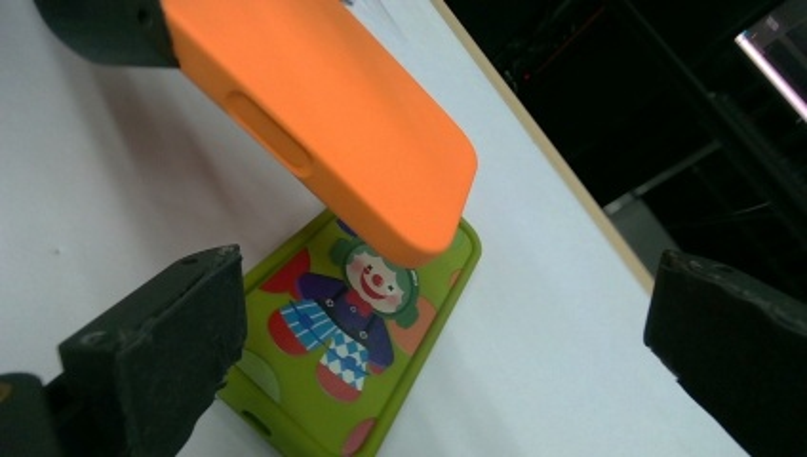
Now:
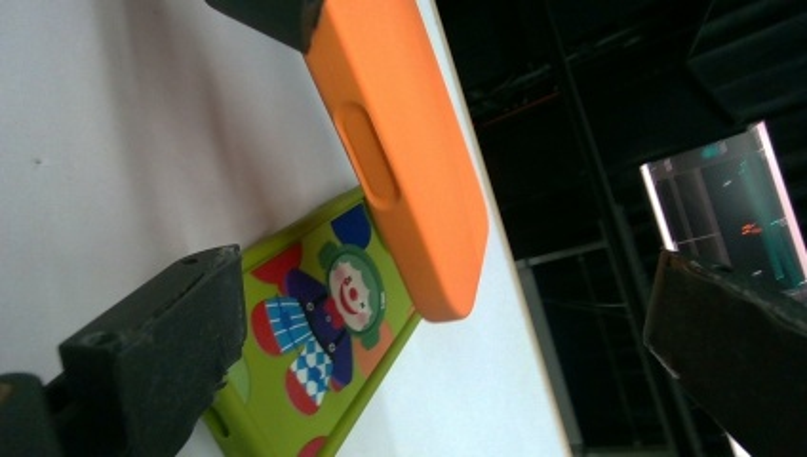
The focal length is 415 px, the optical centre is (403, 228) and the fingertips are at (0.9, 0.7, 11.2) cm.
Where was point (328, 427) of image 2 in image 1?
[376, 408]
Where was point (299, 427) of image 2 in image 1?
[343, 414]
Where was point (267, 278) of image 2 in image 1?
[277, 289]
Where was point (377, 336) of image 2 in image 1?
[416, 312]
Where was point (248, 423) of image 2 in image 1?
[285, 420]
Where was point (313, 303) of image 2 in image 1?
[332, 299]
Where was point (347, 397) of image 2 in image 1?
[392, 376]
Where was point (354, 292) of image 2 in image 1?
[378, 278]
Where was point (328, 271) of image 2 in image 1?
[343, 266]
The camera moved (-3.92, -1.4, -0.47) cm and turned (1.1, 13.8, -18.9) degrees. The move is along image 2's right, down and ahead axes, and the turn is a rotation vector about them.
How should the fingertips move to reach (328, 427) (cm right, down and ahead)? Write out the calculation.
In image 1: (376, 408)
Lens distortion: small
Without the rotation = (376, 408) rotated by (-1.1, -13.8, 18.9) degrees = (209, 392)
Parallax in x = 209 - 328 = -119 px
Pixels from centre = 209 - 403 = -194 px
Depth = (focal length · move right - pixels from centre · move ahead) / parallax = (415 · (-3.92) - (-194) · (-0.47)) / (-119) = (-1626.8 - 91.18) / (-119) = -1717.98 / (-119) = 14.4 cm
Right of the camera = (x - centre x) · depth / focal length = (328 - 403) · 14.4 / 415 = -2.6 cm
Down from the camera = (y - centre y) · depth / focal length = (427 - 228) · 14.4 / 415 = 6.9 cm
From the fingertips = (right, down, depth) - fingertips = (-2.6, 6.9, 14.4) - (0.9, 0.7, 11.2) = (-3.5, 6.2, 3.2) cm
Between the fingers? no
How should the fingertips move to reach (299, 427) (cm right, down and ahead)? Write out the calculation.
In image 1: (343, 414)
Lens distortion: small
Without the rotation = (343, 414) rotated by (-1.1, -13.8, 18.9) degrees = (170, 390)
Parallax in x = 170 - 299 = -129 px
Pixels from centre = 170 - 403 = -233 px
Depth = (focal length · move right - pixels from centre · move ahead) / parallax = (415 · (-3.92) - (-233) · (-0.47)) / (-129) = (-1626.8 - 109.51) / (-129) = -1736.31 / (-129) = 13.5 cm
Right of the camera = (x - centre x) · depth / focal length = (299 - 403) · 13.5 / 415 = -3.4 cm
Down from the camera = (y - centre y) · depth / focal length = (427 - 228) · 13.5 / 415 = 6.5 cm
From the fingertips = (right, down, depth) - fingertips = (-3.4, 6.5, 13.5) - (0.9, 0.7, 11.2) = (-4.3, 5.8, 2.3) cm
Between the fingers? no
